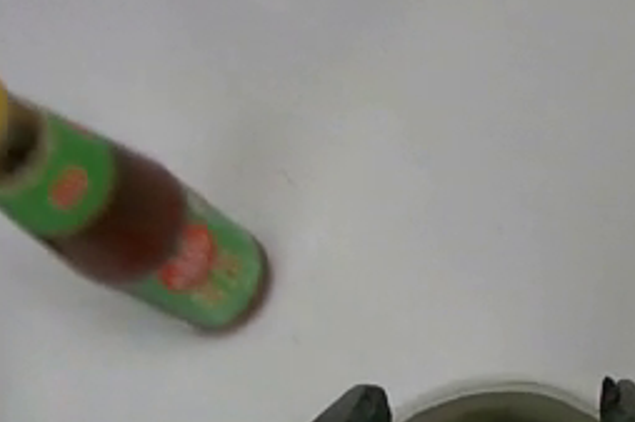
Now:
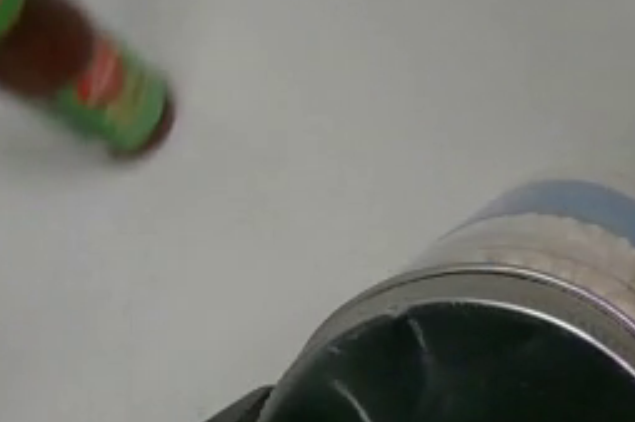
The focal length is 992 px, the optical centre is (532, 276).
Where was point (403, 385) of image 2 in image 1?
moved
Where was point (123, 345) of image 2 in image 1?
out of view
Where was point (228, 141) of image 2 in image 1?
[324, 326]
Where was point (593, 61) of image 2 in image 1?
out of view
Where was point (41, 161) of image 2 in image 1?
[123, 321]
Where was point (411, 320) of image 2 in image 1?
moved
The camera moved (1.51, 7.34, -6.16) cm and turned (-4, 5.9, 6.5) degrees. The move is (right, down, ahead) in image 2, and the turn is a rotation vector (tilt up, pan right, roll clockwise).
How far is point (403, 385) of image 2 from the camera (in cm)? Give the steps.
In image 1: it moved, so can't triangulate
Depth by eye ≈ 11.7 cm
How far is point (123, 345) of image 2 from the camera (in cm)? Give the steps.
In image 1: out of view, so can't triangulate
Depth by eye ≈ 48.0 cm
